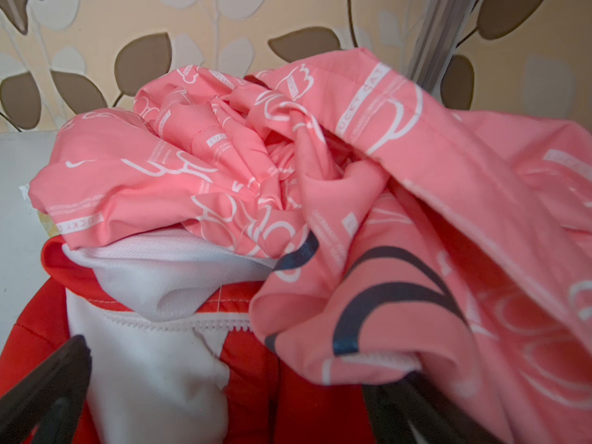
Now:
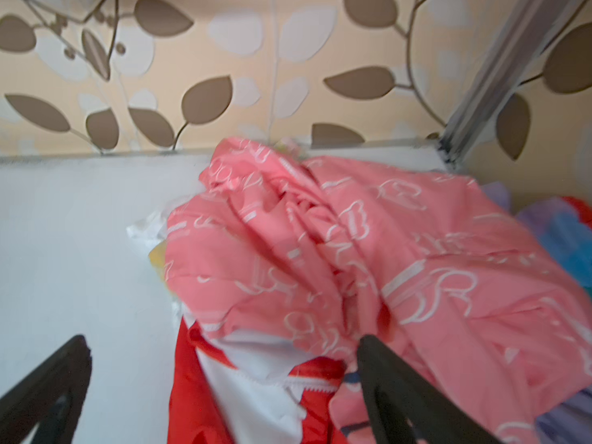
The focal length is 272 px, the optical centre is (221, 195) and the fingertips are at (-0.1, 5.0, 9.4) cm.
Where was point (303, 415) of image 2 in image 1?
[225, 378]
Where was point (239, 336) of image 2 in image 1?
[125, 248]
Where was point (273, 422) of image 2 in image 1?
[180, 406]
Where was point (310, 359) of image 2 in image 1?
[236, 277]
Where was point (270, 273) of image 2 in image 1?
[178, 155]
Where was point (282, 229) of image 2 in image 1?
[203, 119]
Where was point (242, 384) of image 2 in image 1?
[131, 343]
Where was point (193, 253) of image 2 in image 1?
[70, 141]
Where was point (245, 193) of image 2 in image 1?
[164, 106]
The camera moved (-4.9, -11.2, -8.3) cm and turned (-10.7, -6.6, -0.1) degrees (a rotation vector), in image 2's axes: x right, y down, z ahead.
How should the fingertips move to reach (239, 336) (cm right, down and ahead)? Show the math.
Same point in image 1: (125, 248)
Lens distortion: small
Corrected for the turn = (125, 248) rotated by (10.7, 6.6, 0.1) degrees = (160, 195)
Shift in y = 195 - 336 = -141 px
Pixels from centre = 195 - 195 = 0 px
Depth = (focal length × move down - pixels from centre × move ahead) / shift = (272 × (-11.2) - 0 × (-8.3)) / (-141) = (-3046.4 - 0) / (-141) = -3046.4 / (-141) = 21.6 cm
Right of the camera ≈ 1.4 cm
Down from the camera ≈ 10.5 cm
Offset = (right, down, depth) - fingertips = (1.4, 10.5, 21.6) - (-0.1, 5.0, 9.4) = (1.5, 5.5, 12.2) cm
Between the fingers? no
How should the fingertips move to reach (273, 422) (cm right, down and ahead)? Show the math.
Same point in image 1: (180, 406)
Lens distortion: small, but non-square pixels can throw off triangulation
Depth by eye ≈ 23.5 cm
Right of the camera ≈ 4.4 cm
Down from the camera ≈ 18.4 cm
Offset = (right, down, depth) - fingertips = (4.4, 18.4, 23.5) - (-0.1, 5.0, 9.4) = (4.5, 13.4, 14.1) cm
Between the fingers? no
